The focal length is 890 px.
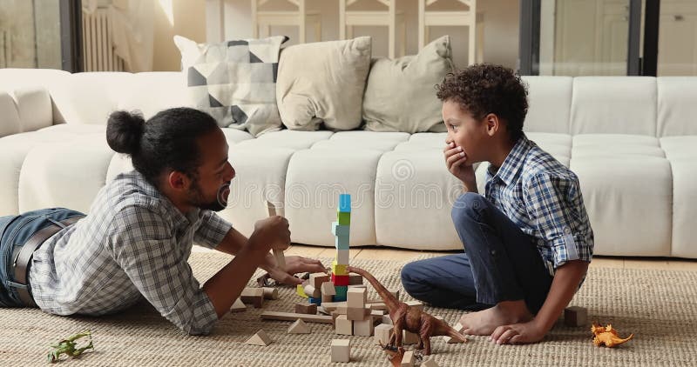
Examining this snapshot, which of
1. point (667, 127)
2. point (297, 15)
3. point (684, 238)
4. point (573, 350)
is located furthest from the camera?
point (297, 15)

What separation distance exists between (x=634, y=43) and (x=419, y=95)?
4.11 feet

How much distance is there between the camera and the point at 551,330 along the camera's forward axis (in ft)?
6.84

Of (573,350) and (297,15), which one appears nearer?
(573,350)

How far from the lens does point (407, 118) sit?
3.56 meters

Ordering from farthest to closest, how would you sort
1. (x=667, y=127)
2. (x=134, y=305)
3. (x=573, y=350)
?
1. (x=667, y=127)
2. (x=134, y=305)
3. (x=573, y=350)

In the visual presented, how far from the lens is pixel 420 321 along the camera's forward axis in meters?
1.92

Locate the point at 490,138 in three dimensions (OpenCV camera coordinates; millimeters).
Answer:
(324, -103, 2025)

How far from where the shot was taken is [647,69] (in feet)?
14.0

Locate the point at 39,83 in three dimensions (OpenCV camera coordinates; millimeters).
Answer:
(-1406, -458, 4031)

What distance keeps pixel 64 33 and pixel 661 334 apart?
3.57 m

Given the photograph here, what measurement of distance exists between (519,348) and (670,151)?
143cm

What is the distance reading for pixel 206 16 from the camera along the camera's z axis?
6391mm

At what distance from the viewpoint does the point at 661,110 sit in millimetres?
3459

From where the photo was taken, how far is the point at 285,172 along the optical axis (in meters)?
3.05

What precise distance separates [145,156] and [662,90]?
2280mm

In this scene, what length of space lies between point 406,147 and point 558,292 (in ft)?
4.36

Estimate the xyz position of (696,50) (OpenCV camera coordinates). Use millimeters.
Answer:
(1816, -698, 4621)

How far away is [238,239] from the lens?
2367 millimetres

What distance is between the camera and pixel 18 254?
7.27 ft

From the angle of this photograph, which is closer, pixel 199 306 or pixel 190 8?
pixel 199 306

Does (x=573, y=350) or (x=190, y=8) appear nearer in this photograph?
(x=573, y=350)

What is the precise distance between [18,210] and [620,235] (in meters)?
2.13
